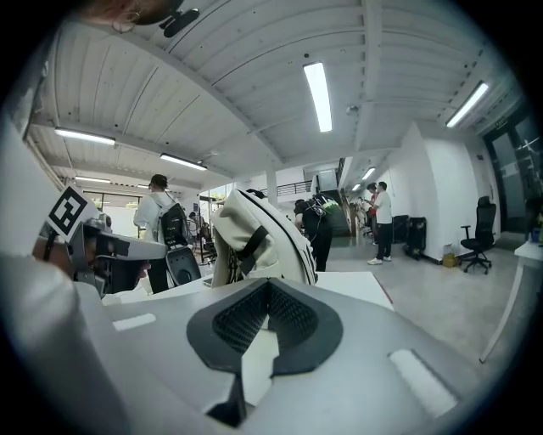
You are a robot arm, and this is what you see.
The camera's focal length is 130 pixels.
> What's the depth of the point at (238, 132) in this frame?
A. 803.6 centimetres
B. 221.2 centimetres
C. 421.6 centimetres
B.
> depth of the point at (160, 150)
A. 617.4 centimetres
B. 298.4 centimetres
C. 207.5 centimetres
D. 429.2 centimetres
C.
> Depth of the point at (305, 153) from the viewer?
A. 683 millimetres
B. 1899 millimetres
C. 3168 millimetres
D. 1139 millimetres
C.
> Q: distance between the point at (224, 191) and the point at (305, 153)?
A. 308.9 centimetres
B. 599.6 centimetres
A.
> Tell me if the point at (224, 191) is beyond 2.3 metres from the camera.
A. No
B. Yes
B.
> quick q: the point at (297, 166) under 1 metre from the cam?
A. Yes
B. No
B.
